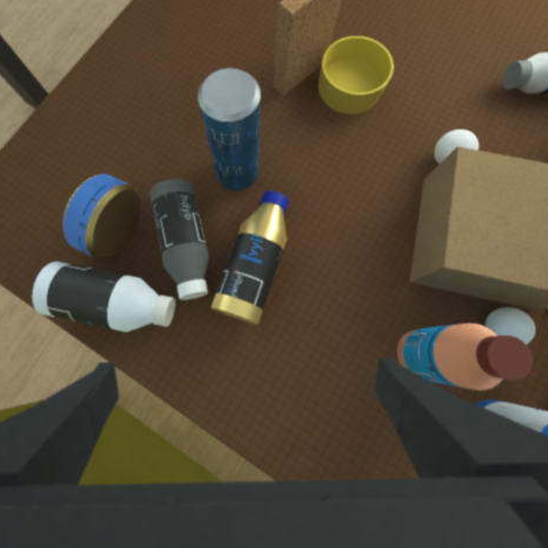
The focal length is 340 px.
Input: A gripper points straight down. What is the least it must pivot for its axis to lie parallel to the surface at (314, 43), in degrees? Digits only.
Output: 0
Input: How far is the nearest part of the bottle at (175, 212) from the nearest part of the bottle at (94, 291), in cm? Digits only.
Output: 0.5
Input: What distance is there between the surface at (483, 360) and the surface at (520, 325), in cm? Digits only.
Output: 12.6
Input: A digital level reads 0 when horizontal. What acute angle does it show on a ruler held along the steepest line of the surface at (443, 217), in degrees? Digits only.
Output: 89
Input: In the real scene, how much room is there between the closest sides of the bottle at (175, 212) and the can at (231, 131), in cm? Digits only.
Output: 3.1
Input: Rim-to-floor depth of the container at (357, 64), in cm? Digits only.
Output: 2.9
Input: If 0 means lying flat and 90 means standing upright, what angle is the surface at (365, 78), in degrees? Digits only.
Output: 0
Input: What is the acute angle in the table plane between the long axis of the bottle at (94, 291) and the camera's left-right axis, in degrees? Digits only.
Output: 10
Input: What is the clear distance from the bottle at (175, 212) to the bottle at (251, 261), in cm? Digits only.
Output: 0.9
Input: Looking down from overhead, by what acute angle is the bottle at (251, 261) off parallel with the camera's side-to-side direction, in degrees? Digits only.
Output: 72
